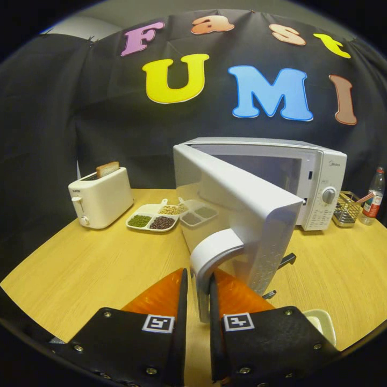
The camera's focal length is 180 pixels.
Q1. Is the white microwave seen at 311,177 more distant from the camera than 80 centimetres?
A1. no

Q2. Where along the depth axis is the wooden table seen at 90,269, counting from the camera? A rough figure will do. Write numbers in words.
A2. thirty-two centimetres

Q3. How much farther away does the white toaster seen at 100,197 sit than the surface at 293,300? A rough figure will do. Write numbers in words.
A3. twenty-five centimetres

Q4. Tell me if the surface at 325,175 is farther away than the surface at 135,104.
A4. no

